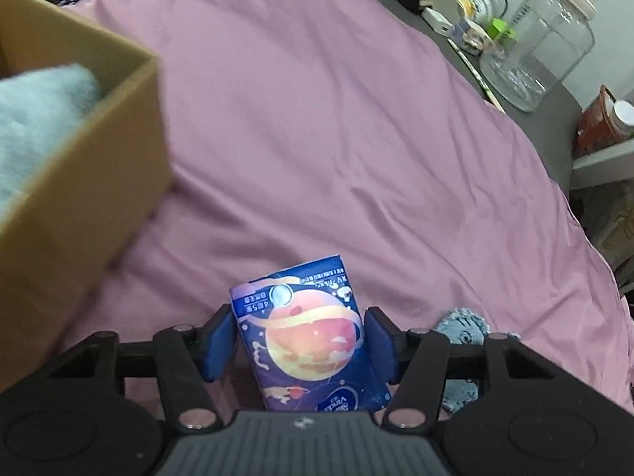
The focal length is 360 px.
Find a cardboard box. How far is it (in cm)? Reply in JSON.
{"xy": [3, 323], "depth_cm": 8.4}
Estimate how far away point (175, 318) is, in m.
0.164
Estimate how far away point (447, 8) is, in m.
0.459
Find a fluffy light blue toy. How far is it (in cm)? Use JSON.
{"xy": [13, 123], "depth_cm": 9.3}
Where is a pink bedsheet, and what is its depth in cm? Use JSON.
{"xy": [323, 129], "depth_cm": 24.0}
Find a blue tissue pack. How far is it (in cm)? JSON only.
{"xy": [299, 320], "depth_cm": 12.9}
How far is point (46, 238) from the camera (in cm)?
9.4
